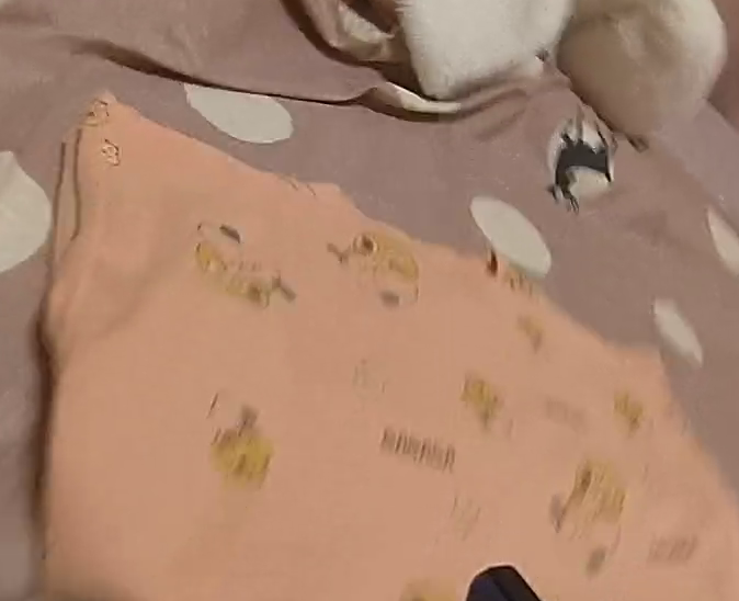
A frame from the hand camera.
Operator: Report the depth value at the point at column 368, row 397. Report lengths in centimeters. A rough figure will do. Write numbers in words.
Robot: twenty-four centimetres
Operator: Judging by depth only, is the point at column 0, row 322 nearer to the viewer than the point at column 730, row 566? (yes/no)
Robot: yes
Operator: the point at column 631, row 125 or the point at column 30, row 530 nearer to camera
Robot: the point at column 30, row 530
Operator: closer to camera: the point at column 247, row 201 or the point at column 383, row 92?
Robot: the point at column 247, row 201
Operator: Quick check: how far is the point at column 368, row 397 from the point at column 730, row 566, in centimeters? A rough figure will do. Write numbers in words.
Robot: twenty-two centimetres
